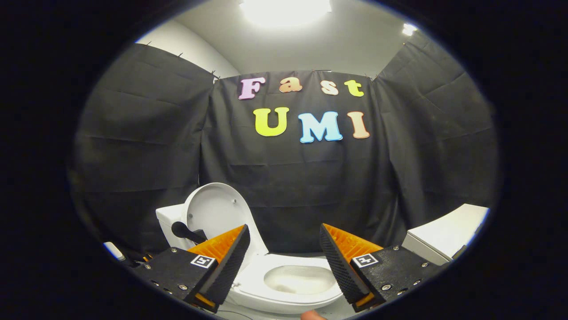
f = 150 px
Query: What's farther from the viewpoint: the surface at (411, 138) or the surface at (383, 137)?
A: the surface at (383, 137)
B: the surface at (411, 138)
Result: A
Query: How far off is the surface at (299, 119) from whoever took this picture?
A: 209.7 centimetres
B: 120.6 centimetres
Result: B
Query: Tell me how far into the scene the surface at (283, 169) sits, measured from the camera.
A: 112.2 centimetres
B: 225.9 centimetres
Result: A
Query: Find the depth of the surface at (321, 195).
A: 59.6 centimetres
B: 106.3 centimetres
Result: B
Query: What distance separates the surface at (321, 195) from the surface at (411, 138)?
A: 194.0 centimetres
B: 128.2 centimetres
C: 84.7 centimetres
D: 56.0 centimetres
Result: C
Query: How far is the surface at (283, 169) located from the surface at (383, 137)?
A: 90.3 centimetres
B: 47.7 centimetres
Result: A
